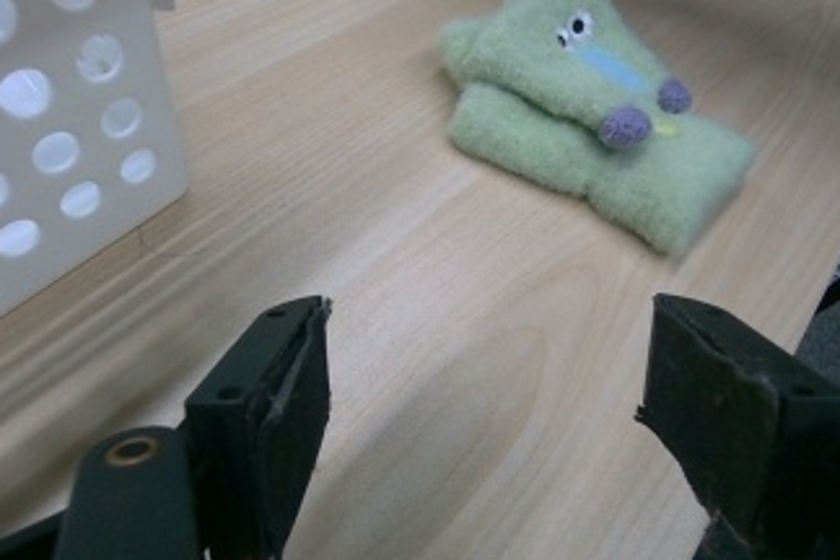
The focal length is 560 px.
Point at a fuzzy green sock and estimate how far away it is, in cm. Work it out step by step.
Position in the image: (574, 115)
Edges: (480, 19), (696, 236)
Apparent size = sqrt((696 - 480)^2 + (236 - 19)^2) = 306 px
True size ≈ 10.0 cm
Distance from the camera = focal length * true size / apparent size = 560 * 10.0 / 306 = 18.3 cm
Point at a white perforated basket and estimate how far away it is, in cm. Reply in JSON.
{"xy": [40, 151], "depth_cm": 11.0}
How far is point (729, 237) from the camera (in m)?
0.19
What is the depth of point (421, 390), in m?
0.14
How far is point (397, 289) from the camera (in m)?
0.16
